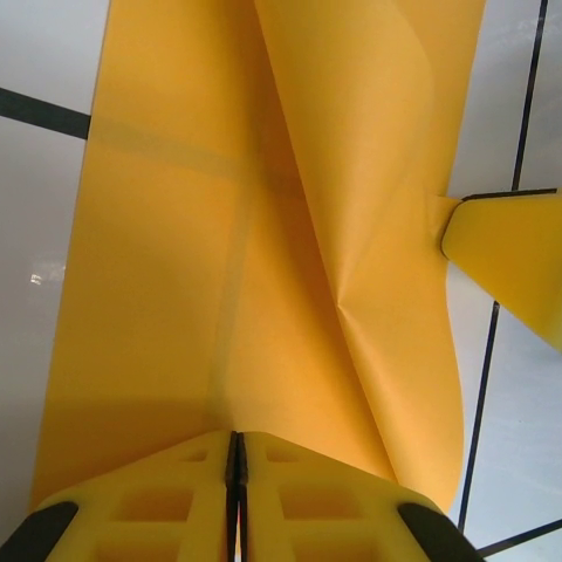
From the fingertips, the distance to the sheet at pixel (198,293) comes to 3.4cm.
